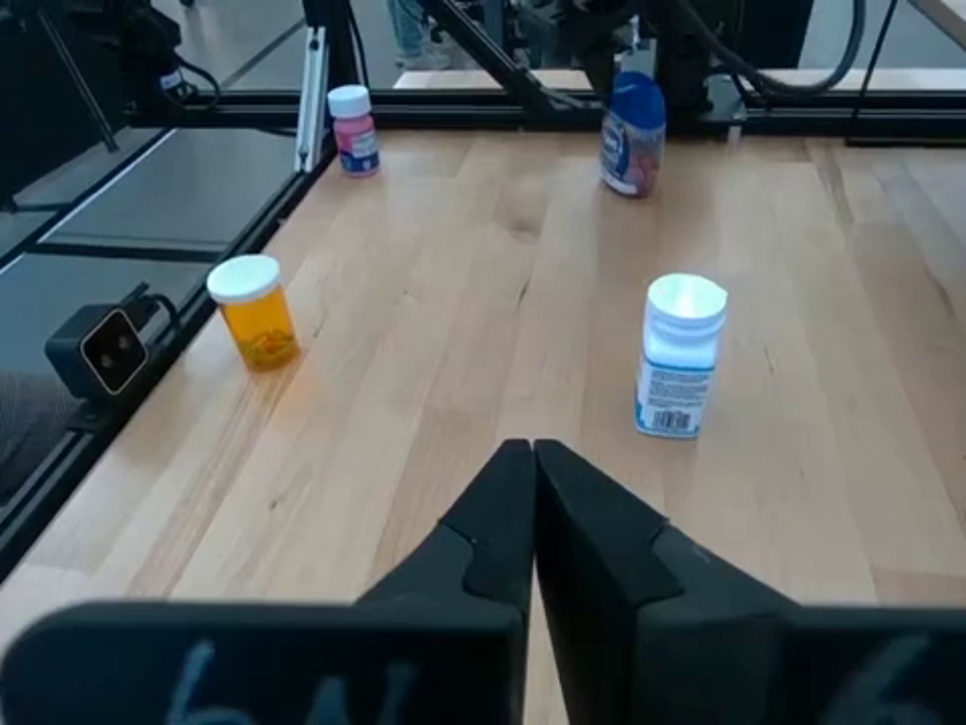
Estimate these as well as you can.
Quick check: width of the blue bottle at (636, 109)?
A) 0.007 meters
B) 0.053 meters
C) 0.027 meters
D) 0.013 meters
B
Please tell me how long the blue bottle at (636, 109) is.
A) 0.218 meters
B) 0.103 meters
B
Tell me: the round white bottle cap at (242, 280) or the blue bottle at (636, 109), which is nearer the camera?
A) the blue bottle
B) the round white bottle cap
B
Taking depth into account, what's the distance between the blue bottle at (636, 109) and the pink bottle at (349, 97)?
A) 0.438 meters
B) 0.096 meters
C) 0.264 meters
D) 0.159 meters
C
